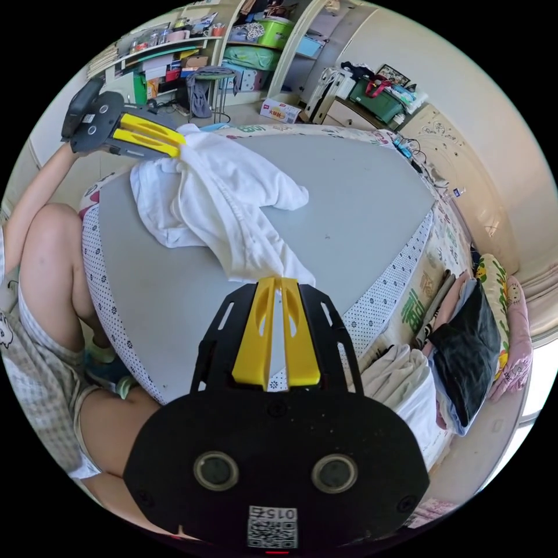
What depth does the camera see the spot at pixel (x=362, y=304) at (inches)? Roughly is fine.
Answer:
17 in
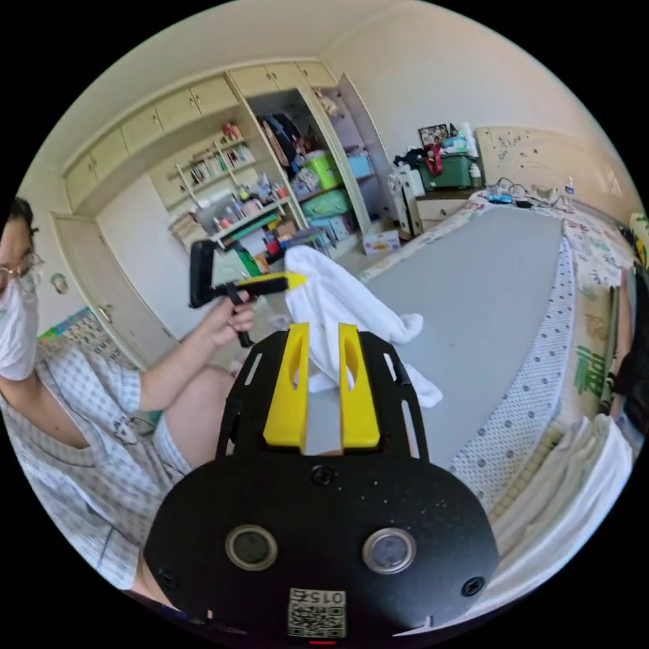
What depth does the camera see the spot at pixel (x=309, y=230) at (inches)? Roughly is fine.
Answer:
87 in
